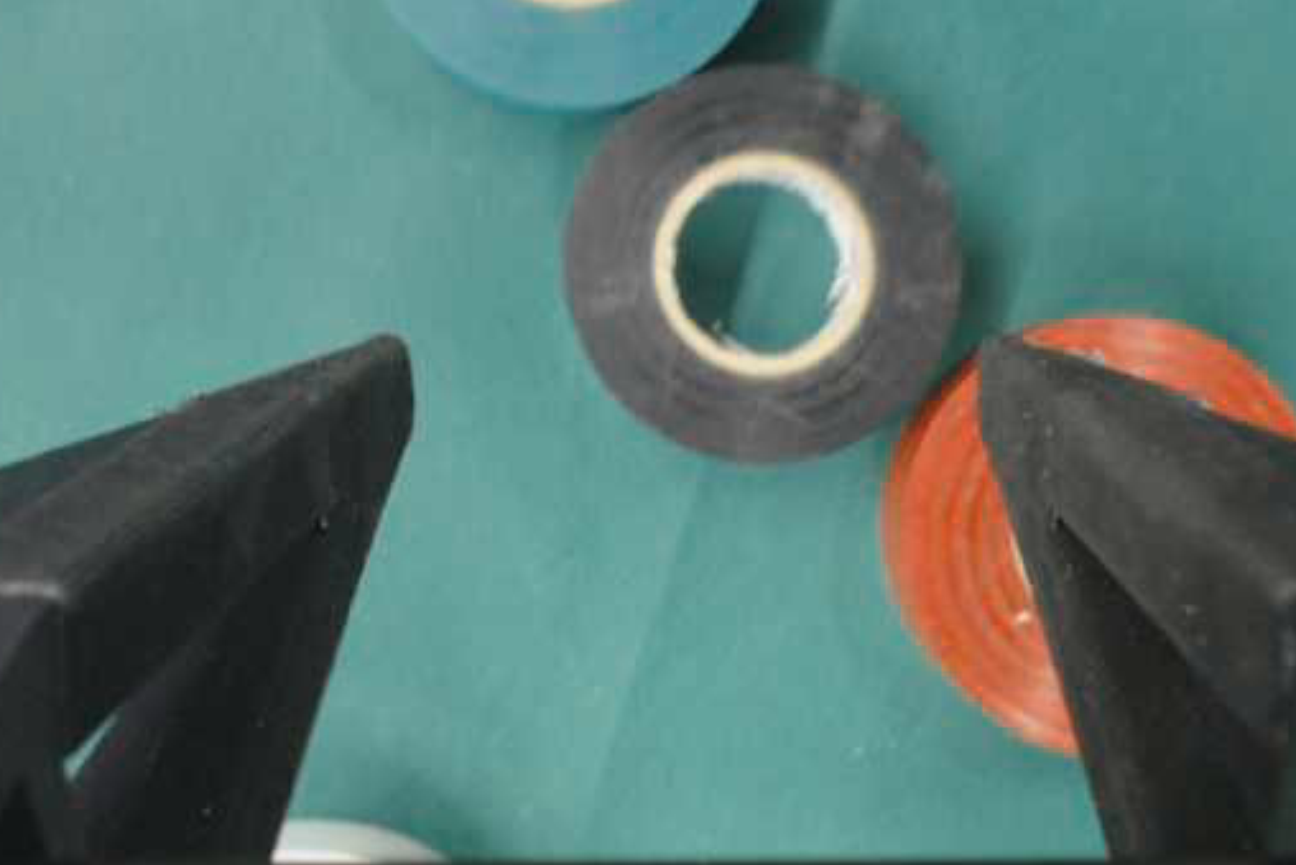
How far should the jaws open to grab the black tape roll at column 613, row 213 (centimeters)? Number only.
6.4

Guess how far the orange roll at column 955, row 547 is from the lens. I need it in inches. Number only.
10.6

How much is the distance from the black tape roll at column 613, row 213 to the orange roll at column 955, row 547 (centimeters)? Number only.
7.7

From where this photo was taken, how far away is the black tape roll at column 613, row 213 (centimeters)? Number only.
26.5

